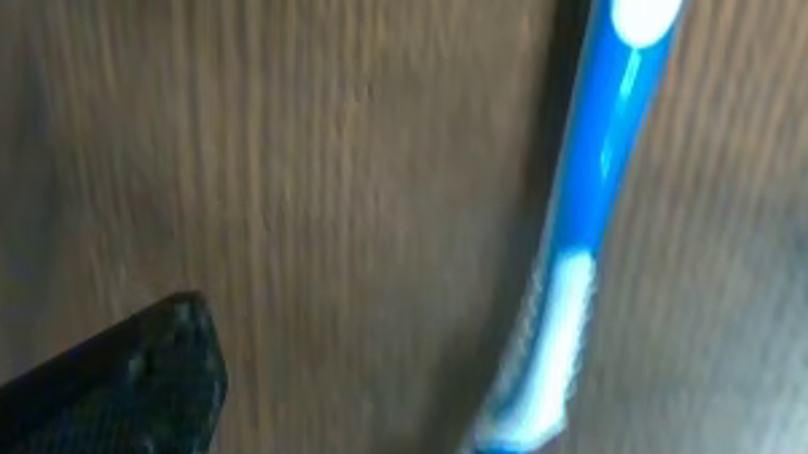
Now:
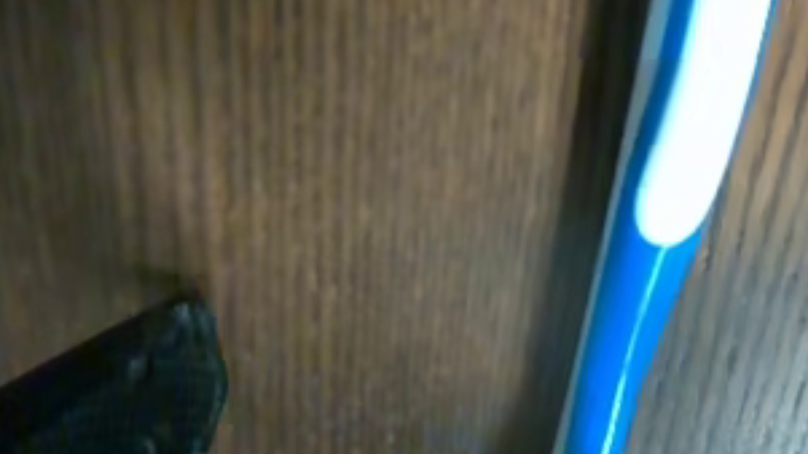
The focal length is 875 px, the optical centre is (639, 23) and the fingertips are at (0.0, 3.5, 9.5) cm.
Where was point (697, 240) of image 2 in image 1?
[664, 46]
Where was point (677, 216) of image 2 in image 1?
[646, 18]
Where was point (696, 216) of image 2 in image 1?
[662, 19]
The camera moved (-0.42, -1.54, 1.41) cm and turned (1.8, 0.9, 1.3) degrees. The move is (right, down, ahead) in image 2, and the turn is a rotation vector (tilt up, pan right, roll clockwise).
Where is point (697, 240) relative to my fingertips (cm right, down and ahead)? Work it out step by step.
Match in image 1: (664, 46)
Lens distortion: small
Without the rotation = (664, 46) rotated by (-1.8, -0.9, -1.3) degrees = (651, 73)
Disparity in y = 73 − 240 = -167 px
Pixels from centre = 73 − 23 = 50 px
Depth = (focal length × move down − pixels from centre × move ahead) ÷ disparity = (875 × (-1.54) − 50 × 1.41) ÷ (-167) = (-1347.5 − 70.5) ÷ (-167) = -1418 ÷ (-167) = 8.5 cm
Right of the camera = (x − centre x) × depth ÷ focal length = (697 − 639) × 8.5 ÷ 875 = 0.6 cm
Down from the camera = (y − centre y) × depth ÷ focal length = (240 − 23) × 8.5 ÷ 875 = 2.1 cm
Offset = (right, down, depth) − fingertips = (0.6, 2.1, 8.5) − (0.0, 3.5, 9.5) = (0.6, -1.4, -1.0) cm
Would the fingertips close on that exact spot? maybe
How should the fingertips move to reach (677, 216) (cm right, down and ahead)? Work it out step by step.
Match in image 1: (646, 18)
Lens distortion: small
Without the rotation = (646, 18) rotated by (-1.8, -0.9, -1.3) degrees = (632, 45)
Disparity in y = 45 − 216 = -171 px
Pixels from centre = 45 − 23 = 22 px
Depth = (focal length × move down − pixels from centre × move ahead) ÷ disparity = (875 × (-1.54) − 22 × 1.41) ÷ (-171) = (-1347.5 − 31.02) ÷ (-171) = -1378.52 ÷ (-171) = 8.1 cm
Right of the camera = (x − centre x) × depth ÷ focal length = (677 − 639) × 8.1 ÷ 875 = 0.4 cm
Down from the camera = (y − centre y) × depth ÷ focal length = (216 − 23) × 8.1 ÷ 875 = 1.8 cm
Offset = (right, down, depth) − fingertips = (0.4, 1.8, 8.1) − (0.0, 3.5, 9.5) = (0.4, -1.7, -1.4) cm
Would the fingertips close on that exact spot? no
